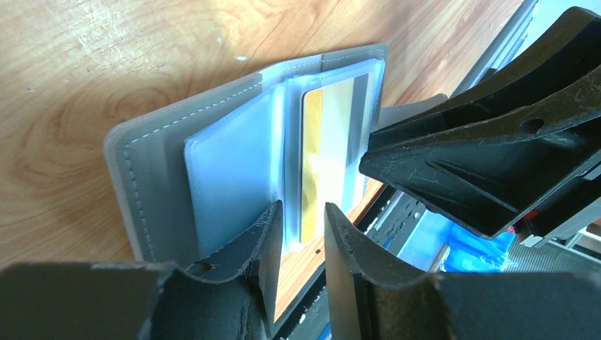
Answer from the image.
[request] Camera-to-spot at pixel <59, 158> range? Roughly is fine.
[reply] It's roughly 0.08 meters from the lens.
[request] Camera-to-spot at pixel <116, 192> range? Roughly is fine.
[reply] It's roughly 0.09 meters from the lens.
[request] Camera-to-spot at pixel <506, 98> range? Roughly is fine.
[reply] It's roughly 0.15 meters from the lens.
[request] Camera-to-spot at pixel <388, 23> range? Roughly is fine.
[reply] It's roughly 0.18 meters from the lens.
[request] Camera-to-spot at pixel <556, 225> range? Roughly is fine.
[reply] It's roughly 0.14 meters from the lens.
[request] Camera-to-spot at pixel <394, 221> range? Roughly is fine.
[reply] It's roughly 0.32 meters from the lens.
